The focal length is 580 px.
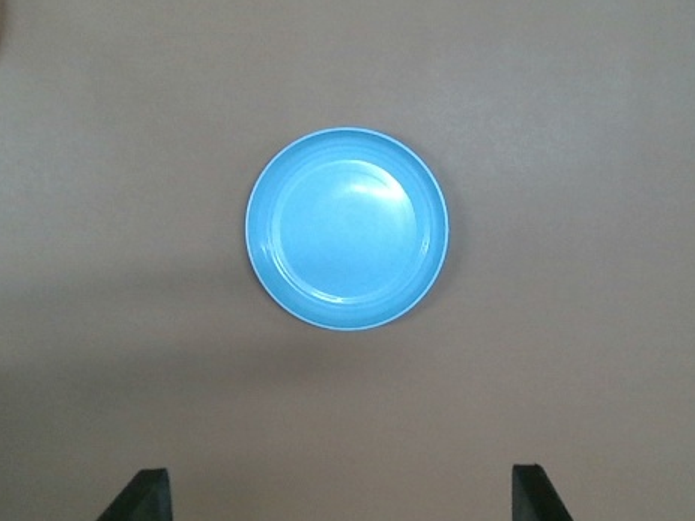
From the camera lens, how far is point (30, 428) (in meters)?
0.64

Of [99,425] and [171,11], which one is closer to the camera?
[171,11]

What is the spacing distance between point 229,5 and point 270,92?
0.299 ft

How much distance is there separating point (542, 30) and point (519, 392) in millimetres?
366

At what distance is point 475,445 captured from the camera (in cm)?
60.6

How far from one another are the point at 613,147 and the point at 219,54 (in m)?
0.40

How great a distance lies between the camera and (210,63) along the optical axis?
57.9 centimetres

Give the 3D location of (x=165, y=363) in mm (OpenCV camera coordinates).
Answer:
(-190, 108, 619)

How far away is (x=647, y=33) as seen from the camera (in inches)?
21.45

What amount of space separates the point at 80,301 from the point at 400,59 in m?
0.41

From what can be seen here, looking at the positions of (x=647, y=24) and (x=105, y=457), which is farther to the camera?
(x=105, y=457)

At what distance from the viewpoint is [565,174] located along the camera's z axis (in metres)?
0.57

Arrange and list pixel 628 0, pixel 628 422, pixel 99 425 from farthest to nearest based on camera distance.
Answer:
pixel 99 425
pixel 628 422
pixel 628 0

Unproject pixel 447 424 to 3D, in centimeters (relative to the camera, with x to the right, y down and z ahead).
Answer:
(10.5, 17.3, 60.6)

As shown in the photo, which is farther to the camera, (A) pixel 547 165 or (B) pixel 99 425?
(B) pixel 99 425

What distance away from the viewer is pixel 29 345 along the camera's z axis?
2.056ft

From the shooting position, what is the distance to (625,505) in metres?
0.60

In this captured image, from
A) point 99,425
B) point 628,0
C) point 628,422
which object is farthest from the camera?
point 99,425

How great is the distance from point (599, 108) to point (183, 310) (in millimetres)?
468

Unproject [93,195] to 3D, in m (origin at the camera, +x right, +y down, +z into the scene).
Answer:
(-0.257, -0.066, 0.603)

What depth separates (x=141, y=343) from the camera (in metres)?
0.62

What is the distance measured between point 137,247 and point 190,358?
0.13 m

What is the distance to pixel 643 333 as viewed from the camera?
22.82 inches
